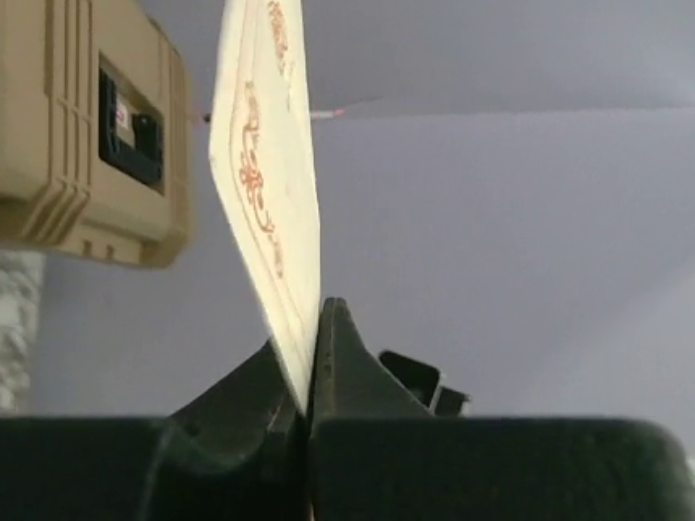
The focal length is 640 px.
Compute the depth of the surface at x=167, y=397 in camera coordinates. 79.8 cm from the camera.
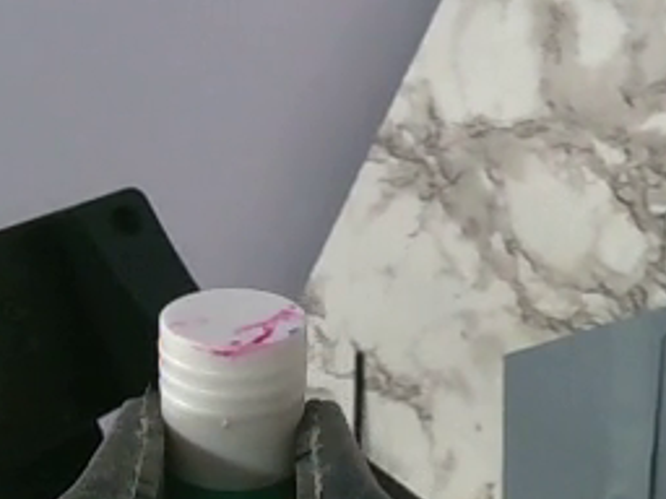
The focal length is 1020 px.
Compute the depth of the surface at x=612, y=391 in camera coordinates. 45.4 cm from the camera.
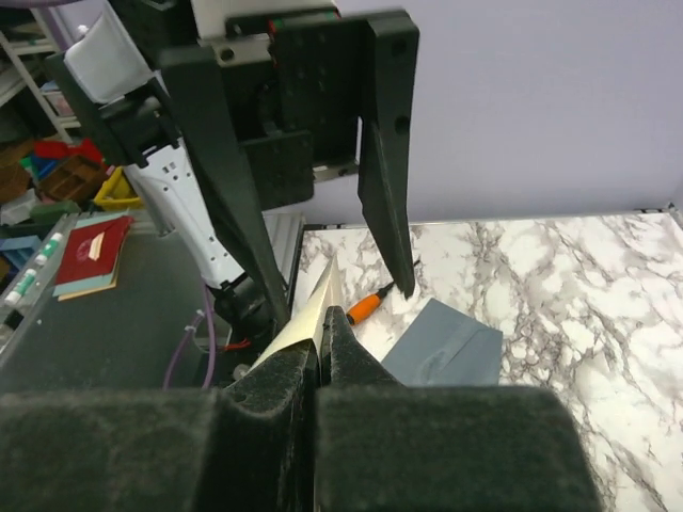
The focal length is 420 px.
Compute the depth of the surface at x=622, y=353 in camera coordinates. 60.6 cm from the camera.
